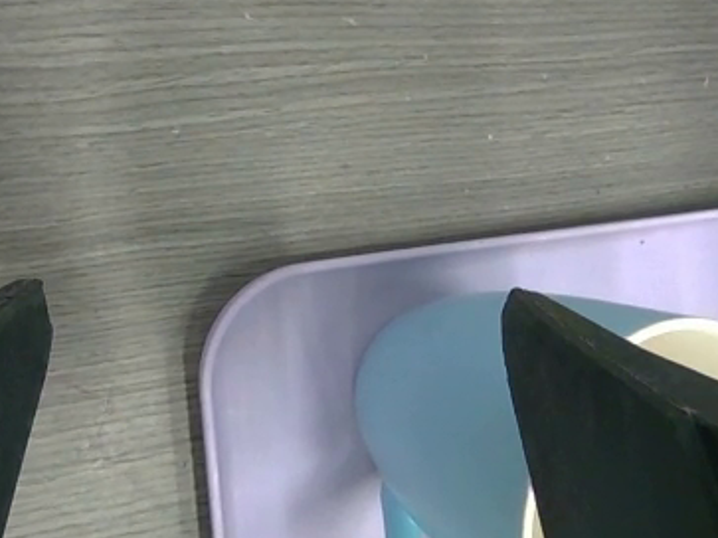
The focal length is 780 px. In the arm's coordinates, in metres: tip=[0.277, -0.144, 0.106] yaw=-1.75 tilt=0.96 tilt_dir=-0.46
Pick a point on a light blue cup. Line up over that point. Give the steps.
Light blue cup: at (432, 386)
Going straight down, the gripper lands at: (166, 274)
Error right in the image ≈ 0.059 m
Error up in the image ≈ -0.027 m
Image right, in the arm's axes = (cos(yaw), sin(yaw)) = (cos(-1.75), sin(-1.75)) = (-0.178, -0.984)
Image up, in the arm's axes = (-sin(yaw), cos(yaw)) = (0.984, -0.178)
Move = error right * image right + error up * image up = 0.059 * (-0.178, -0.984) + (-0.027) * (0.984, -0.178) = (-0.037, -0.053) m
Target = tip + move = (0.277, -0.144) + (-0.037, -0.053) = (0.240, -0.197) m
Distance to move = sqrt((-0.037)^2 + (-0.053)^2) = 0.065 m
Lined up already (within 0.02 m)? 0.065 >= 0.02, so no
